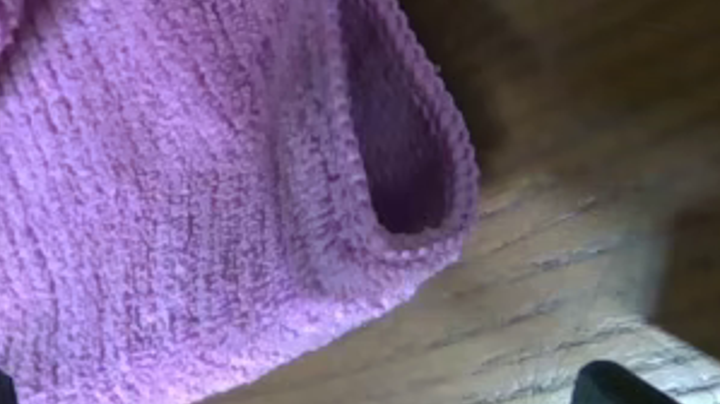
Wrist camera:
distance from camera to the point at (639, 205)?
10.7 cm.
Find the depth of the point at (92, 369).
16.7 cm.
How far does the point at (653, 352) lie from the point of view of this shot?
11.0 cm.
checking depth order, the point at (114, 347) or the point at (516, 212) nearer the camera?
The point at (516, 212).
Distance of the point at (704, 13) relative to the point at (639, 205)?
2.6 cm.
